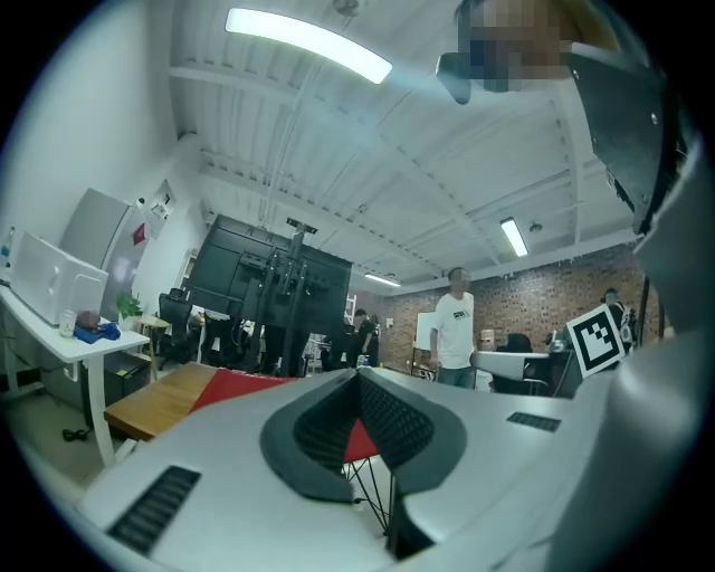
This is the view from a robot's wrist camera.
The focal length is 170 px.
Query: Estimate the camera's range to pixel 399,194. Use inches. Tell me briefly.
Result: Looking through the camera, pixel 399,194 is about 92.0 in away.
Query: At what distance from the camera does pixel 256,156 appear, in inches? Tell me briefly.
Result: In this image, the depth of pixel 256,156 is roughly 71.3 in.
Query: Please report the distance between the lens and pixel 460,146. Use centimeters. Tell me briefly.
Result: Along the camera's viewing axis, pixel 460,146 is 142.3 cm out.
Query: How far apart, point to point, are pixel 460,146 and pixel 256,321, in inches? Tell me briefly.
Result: Taking depth into account, pixel 460,146 and pixel 256,321 are 100.9 in apart.
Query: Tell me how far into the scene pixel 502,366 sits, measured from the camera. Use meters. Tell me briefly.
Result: The distance between the lens and pixel 502,366 is 0.161 m.
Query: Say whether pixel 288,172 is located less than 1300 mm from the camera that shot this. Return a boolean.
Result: false
